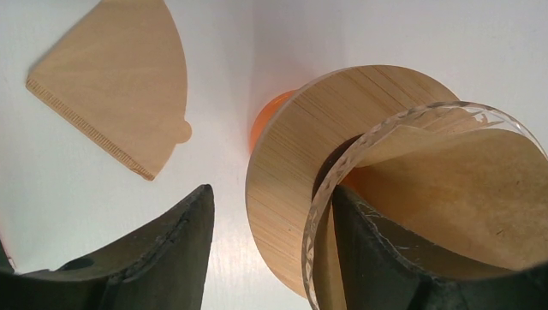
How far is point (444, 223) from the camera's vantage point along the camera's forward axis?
14.8 cm

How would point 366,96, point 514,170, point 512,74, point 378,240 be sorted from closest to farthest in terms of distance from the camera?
point 378,240, point 514,170, point 366,96, point 512,74

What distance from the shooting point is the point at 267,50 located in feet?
0.947

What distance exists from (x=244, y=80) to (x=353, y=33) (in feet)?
0.317

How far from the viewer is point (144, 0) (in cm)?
26.5

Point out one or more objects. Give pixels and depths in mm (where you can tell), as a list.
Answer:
- brown coffee filter (460, 198): 142 mm
- glass dripper (391, 134)

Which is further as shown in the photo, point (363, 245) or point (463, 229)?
point (463, 229)

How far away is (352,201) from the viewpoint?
0.119 meters

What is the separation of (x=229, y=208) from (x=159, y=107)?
100 millimetres

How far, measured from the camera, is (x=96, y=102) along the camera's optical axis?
10.76 inches

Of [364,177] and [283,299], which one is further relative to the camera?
[283,299]

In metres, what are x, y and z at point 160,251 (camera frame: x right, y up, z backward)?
(-0.025, -0.022, -0.083)

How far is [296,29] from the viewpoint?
0.289m

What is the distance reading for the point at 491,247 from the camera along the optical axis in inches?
5.34

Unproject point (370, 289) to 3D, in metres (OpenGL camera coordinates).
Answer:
(0.023, -0.033, -0.090)

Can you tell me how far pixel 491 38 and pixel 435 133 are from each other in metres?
0.263

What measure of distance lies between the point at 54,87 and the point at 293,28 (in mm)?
184

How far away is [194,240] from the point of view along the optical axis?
111 mm
